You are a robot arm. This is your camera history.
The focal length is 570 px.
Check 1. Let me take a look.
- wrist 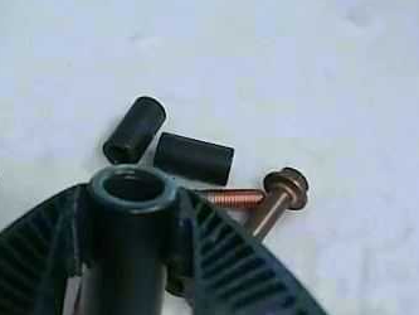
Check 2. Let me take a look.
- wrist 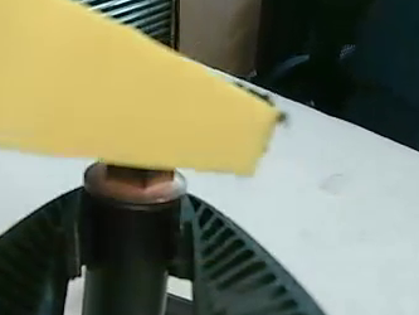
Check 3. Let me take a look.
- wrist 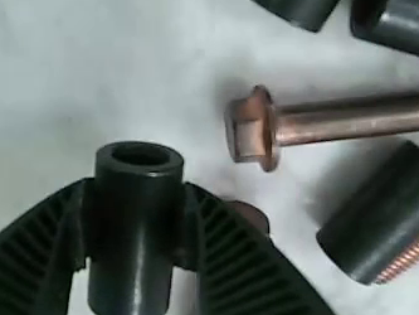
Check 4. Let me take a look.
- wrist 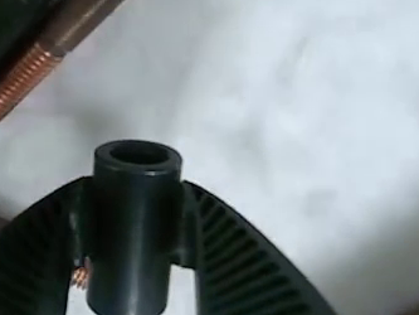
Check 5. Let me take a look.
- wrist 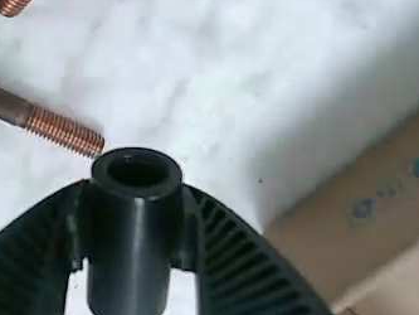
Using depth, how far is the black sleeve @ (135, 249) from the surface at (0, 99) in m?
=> 0.081 metres
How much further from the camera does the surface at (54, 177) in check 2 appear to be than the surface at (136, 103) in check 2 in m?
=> 0.255 metres
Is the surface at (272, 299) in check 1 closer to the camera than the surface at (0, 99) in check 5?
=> Yes
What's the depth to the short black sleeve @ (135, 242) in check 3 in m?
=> 0.121 metres
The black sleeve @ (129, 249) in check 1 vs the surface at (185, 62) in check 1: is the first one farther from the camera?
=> No
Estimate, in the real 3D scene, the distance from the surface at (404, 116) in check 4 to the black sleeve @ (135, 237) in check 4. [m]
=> 0.073 metres
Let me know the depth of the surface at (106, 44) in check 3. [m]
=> 0.135 metres
